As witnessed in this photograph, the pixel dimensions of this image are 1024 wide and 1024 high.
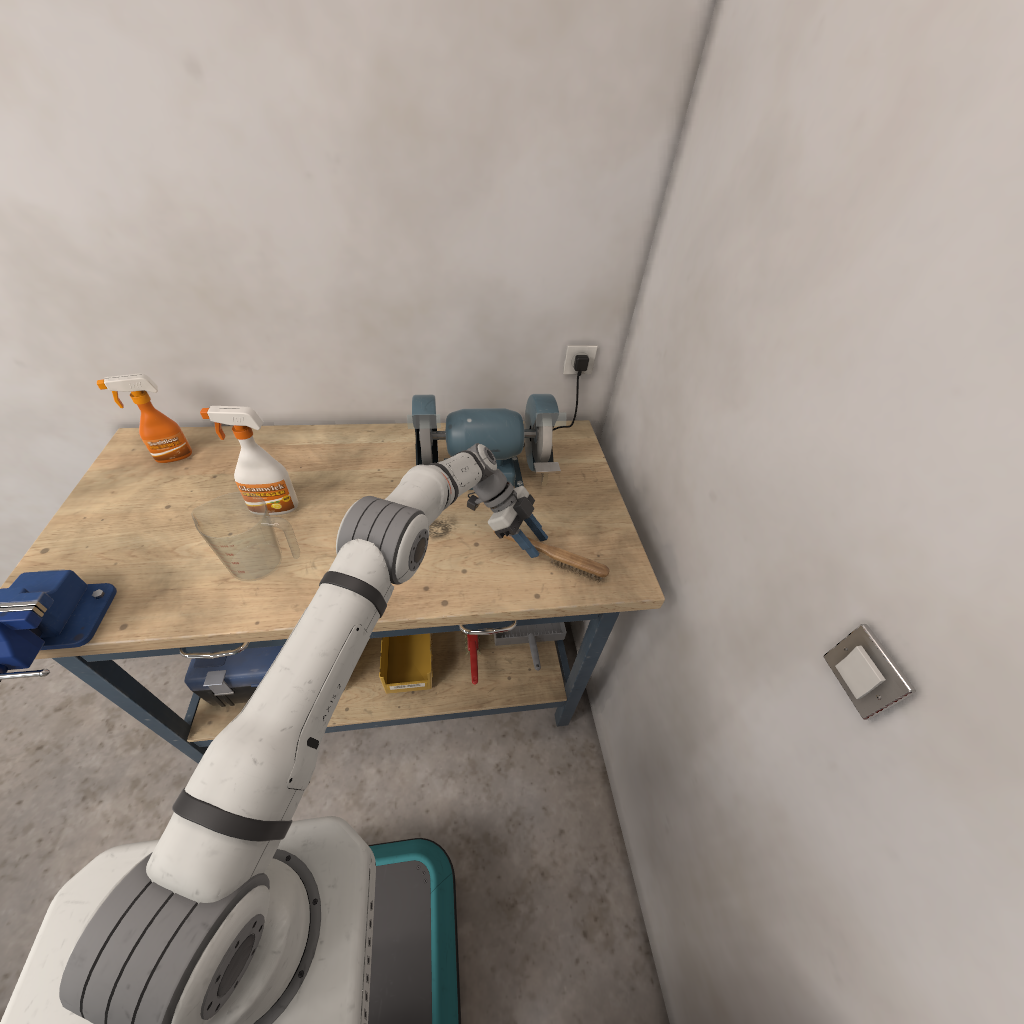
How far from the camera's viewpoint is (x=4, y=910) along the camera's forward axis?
121.6cm

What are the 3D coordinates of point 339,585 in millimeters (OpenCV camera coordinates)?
(-191, 81, 510)

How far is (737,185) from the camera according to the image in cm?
76.6

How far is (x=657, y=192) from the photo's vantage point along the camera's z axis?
3.272 ft

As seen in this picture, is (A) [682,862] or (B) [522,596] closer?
(B) [522,596]

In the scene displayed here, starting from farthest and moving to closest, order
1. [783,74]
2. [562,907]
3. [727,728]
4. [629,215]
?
[562,907]
[629,215]
[727,728]
[783,74]

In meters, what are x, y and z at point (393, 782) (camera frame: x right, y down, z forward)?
(-0.383, 0.875, 1.488)

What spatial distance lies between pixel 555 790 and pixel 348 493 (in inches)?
45.90

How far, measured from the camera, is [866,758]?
1.887ft

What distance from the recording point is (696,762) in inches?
38.55

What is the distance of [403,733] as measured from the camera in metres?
1.59

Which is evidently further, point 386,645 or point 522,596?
point 386,645

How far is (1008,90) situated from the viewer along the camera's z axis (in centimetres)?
40.5

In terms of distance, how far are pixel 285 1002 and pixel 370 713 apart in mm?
943

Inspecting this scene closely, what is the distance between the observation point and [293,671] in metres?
0.46

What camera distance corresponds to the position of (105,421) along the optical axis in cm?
120.6

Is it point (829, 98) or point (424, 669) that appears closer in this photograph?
point (829, 98)

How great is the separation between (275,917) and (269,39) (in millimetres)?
1233

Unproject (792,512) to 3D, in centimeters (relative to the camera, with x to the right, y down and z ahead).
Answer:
(41.3, 0.1, 67.8)

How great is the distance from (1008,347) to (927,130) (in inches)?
9.89

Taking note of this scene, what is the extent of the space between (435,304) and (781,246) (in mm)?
729

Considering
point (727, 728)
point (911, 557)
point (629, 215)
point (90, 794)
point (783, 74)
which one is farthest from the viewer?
point (90, 794)

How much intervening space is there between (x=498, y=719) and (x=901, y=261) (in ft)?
5.26
